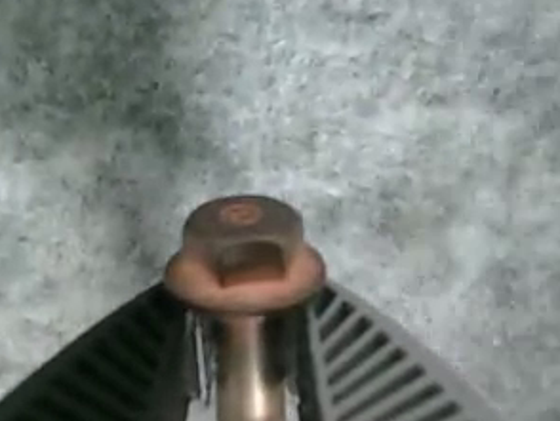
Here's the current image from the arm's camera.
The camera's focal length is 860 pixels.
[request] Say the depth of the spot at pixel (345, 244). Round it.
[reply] 6 inches
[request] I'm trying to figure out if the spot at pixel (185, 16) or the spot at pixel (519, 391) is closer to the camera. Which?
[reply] the spot at pixel (185, 16)
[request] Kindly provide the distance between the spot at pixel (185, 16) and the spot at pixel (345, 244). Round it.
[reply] 2 inches
